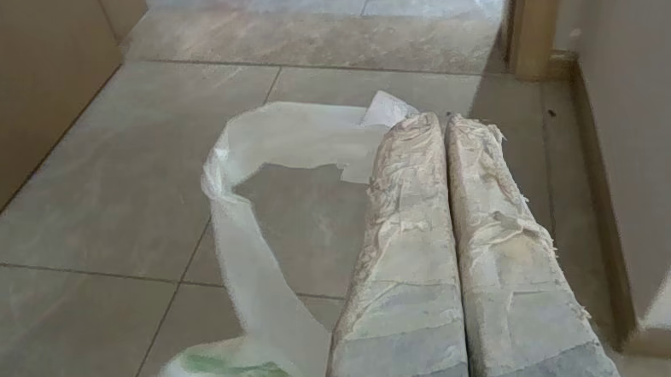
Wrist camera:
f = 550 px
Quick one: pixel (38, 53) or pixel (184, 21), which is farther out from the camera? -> Pixel (184, 21)
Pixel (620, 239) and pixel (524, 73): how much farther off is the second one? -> About 15 inches
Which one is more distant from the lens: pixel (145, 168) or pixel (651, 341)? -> Pixel (145, 168)
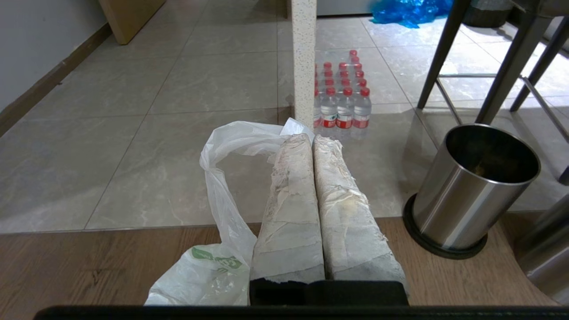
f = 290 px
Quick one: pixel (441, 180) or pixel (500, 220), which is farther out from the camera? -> Pixel (500, 220)
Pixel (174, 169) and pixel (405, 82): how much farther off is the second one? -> About 15 inches
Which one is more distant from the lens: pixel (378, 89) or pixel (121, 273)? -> Pixel (378, 89)
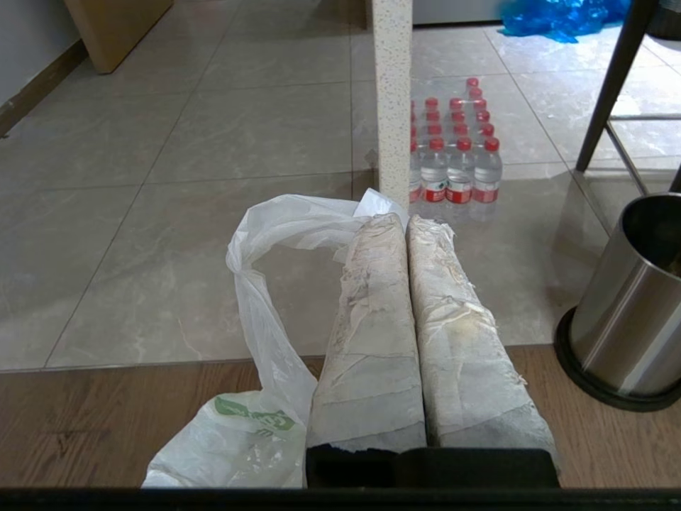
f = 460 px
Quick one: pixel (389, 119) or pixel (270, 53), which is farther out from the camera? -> Pixel (270, 53)
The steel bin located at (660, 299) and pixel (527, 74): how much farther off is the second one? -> About 44 inches
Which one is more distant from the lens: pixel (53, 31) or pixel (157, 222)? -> Pixel (53, 31)
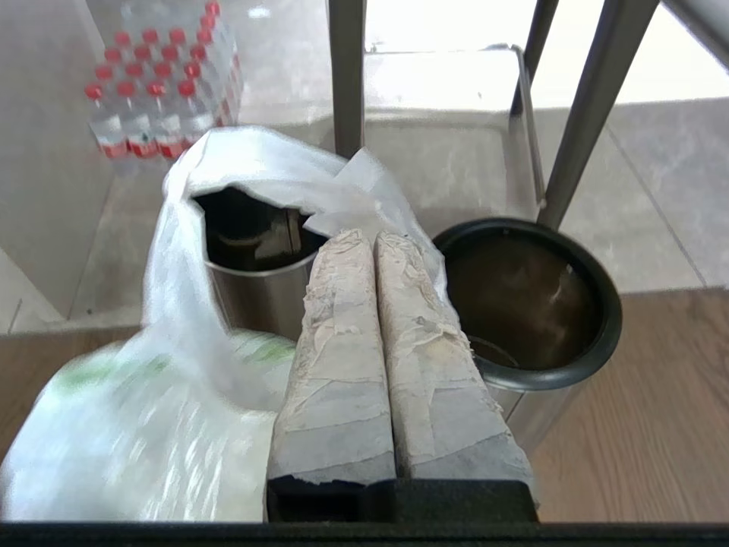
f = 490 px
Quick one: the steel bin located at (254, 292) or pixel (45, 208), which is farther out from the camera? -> Pixel (45, 208)
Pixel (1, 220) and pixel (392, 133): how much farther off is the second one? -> About 19 inches
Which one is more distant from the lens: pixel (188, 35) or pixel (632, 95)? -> Pixel (632, 95)
